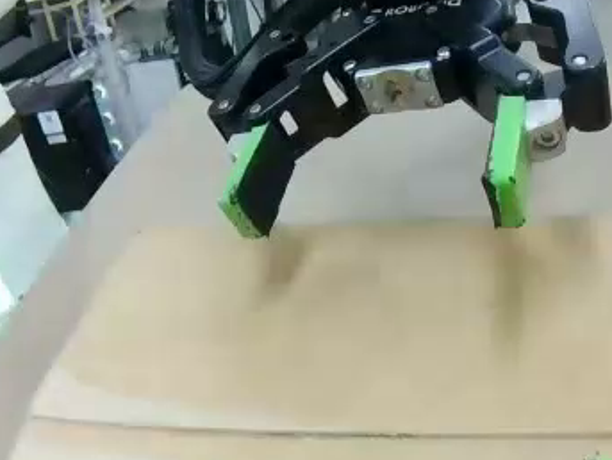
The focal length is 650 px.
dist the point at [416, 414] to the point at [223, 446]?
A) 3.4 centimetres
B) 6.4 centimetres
B) 6.4 centimetres
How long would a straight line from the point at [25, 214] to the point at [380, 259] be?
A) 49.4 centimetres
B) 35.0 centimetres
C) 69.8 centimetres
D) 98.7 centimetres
A) 49.4 centimetres
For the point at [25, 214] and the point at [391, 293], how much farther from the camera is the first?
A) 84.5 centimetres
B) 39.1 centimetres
B) 39.1 centimetres
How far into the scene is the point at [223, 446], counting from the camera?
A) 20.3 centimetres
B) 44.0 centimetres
A) 20.3 centimetres
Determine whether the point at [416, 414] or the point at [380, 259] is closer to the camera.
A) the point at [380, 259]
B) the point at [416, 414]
B) the point at [416, 414]
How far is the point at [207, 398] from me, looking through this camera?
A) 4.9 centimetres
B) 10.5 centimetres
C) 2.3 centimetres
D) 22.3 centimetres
D) 22.3 centimetres
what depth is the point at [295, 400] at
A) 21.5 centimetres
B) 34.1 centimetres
A) 21.5 centimetres
